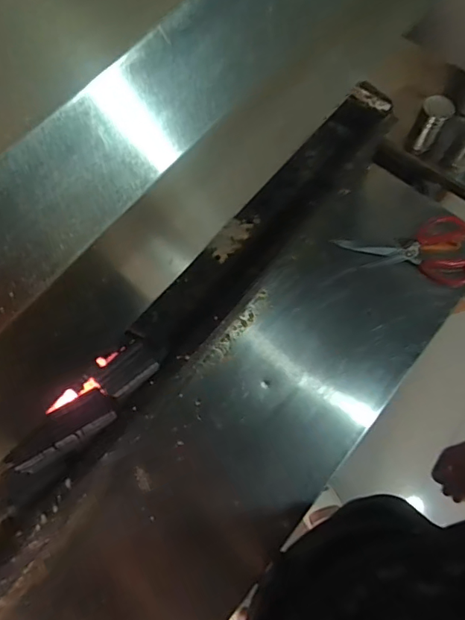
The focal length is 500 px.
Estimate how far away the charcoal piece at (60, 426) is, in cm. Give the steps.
Endpoints: (5, 464), (114, 400)
True size: about 13.9 cm
Size in the image = sqrt((114 - 5)^2 + (464 - 400)^2) = 126 px
Depth = focal length * true size / size in the image = 500 * 13.9 / 126 = 55.2 cm
